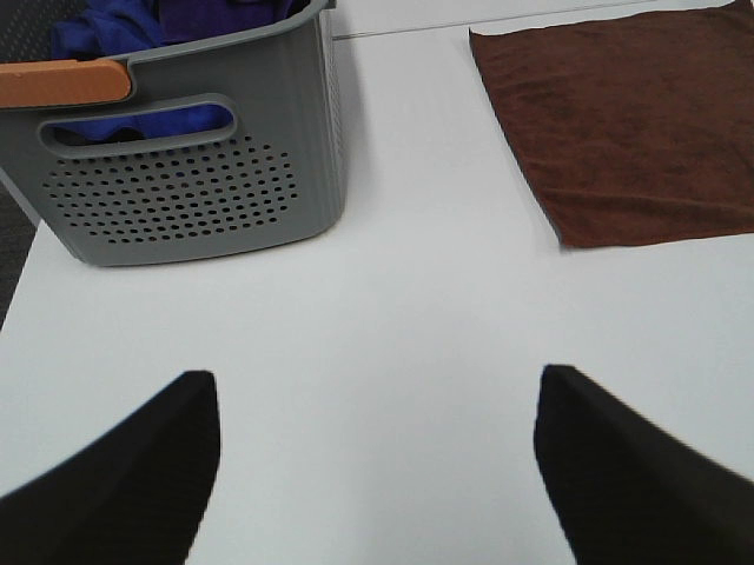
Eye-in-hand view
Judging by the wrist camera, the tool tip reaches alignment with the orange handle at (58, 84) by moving up.
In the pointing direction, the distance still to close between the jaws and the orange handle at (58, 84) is 9.3 inches.
